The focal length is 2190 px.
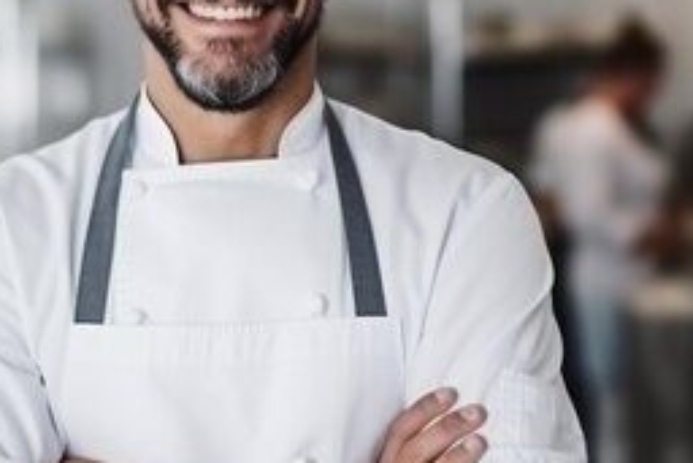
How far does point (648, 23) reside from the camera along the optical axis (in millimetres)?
8696

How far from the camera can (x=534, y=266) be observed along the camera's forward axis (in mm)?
1915

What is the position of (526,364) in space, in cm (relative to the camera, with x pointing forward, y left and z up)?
(187, -15, -11)

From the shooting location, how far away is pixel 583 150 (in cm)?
683

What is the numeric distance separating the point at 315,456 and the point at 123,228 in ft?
0.88

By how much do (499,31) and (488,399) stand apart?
6.67m

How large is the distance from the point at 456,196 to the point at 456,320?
4.8 inches

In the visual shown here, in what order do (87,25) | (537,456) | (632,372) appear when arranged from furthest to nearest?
(87,25) > (632,372) > (537,456)

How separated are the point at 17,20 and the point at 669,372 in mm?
2691

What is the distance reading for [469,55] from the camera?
27.9 ft

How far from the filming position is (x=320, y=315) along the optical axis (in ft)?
6.35

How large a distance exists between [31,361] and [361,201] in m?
0.33

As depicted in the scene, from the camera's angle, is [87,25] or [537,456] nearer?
[537,456]

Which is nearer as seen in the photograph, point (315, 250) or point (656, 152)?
point (315, 250)

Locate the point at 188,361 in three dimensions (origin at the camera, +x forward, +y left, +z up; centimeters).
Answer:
(192, 14, -11)

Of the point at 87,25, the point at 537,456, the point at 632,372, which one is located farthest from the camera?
the point at 87,25

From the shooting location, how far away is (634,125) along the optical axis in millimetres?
7175

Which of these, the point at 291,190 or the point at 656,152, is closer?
the point at 291,190

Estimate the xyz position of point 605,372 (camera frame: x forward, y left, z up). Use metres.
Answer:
(6.69, -0.78, -0.43)

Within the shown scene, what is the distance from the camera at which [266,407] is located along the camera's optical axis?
192 centimetres

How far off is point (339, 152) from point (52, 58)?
658 centimetres

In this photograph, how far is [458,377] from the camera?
6.17ft

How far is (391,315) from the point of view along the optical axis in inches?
76.3
